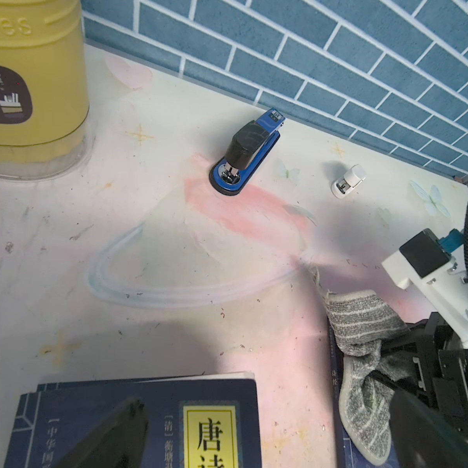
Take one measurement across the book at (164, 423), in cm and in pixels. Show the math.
Physical size: about 12.7 cm
Opposite edges: (12, 432), (257, 419)
Size in the image = sqrt((257 - 12)^2 + (432 - 419)^2) = 245 px
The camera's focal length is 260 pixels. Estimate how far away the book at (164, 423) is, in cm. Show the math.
Distance from the camera = focal length * physical size / size in the image = 260 * 12.7 / 245 = 13.5 cm
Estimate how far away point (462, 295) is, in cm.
20.6
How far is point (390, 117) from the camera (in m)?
0.502
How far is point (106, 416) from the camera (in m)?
0.144
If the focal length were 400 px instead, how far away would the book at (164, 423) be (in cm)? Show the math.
Distance from the camera = focal length * physical size / size in the image = 400 * 12.7 / 245 = 20.7 cm
